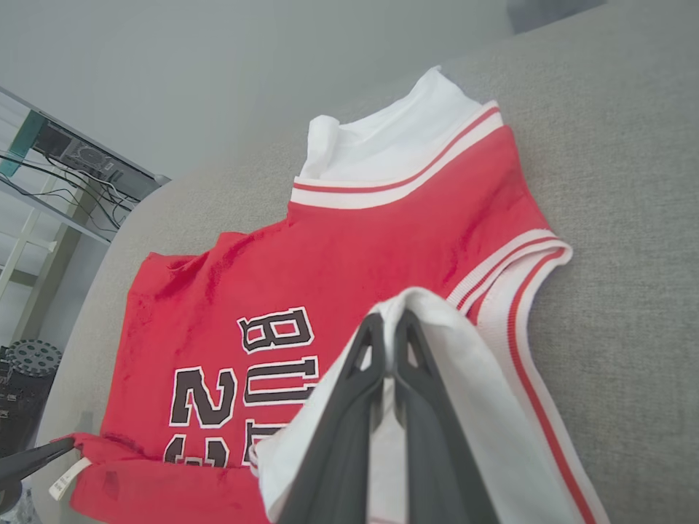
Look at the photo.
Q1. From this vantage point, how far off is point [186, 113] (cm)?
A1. 74.4 cm

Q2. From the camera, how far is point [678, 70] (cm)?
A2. 15.6 cm

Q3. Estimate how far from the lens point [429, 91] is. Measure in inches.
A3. 9.9 in

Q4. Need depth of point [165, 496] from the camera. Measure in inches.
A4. 9.1 in

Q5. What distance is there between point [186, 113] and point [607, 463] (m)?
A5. 0.839 m

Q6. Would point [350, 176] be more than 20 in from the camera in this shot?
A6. No

